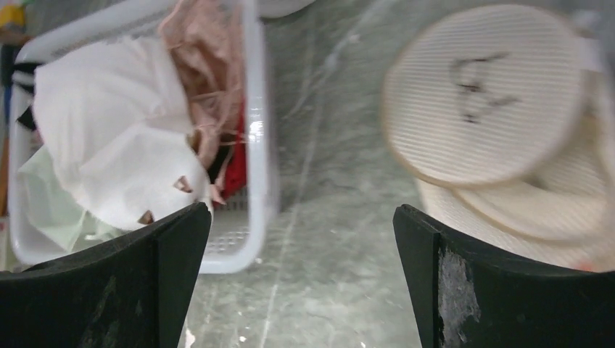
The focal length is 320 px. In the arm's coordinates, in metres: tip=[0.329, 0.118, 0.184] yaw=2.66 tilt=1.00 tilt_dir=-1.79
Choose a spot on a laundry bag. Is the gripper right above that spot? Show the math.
Laundry bag: pixel (498, 110)
Spot straight below the gripper: (377, 204)
Gap right in the picture ≈ 0.104 m
Gap up in the picture ≈ 0.075 m
Picture right, in the arm's axes = (cos(yaw), sin(yaw)) = (cos(2.66), sin(2.66)) = (-0.886, 0.463)
Picture up, in the arm's axes = (-sin(yaw), cos(yaw)) = (-0.463, -0.886)
Move = gap right * picture right + gap up * picture up = 0.104 * (-0.886, 0.463) + 0.075 * (-0.463, -0.886) = (-0.127, -0.018) m
Target = tip + move = (0.329, 0.118) + (-0.127, -0.018) = (0.202, 0.100) m
Length of the move = sqrt((-0.127)^2 + (-0.018)^2) = 0.128 m
Lined up (within 0.02 m)? 0.128 >= 0.02, so no
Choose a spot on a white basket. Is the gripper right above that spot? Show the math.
White basket: pixel (133, 17)
Spot straight below the gripper: (377, 204)
Gap right in the picture ≈ -0.226 m
Gap up in the picture ≈ 0.193 m
Picture right, in the arm's axes = (cos(yaw), sin(yaw)) = (cos(2.66), sin(2.66)) = (-0.886, 0.463)
Picture up, in the arm's axes = (-sin(yaw), cos(yaw)) = (-0.463, -0.886)
Move = gap right * picture right + gap up * picture up = -0.226 * (-0.886, 0.463) + 0.193 * (-0.463, -0.886) = (0.111, -0.276) m
Target = tip + move = (0.329, 0.118) + (0.111, -0.276) = (0.440, -0.158) m
Length of the move = sqrt(0.111^2 + (-0.276)^2) = 0.297 m
Lined up (within 0.02 m)? 0.297 >= 0.02, so no
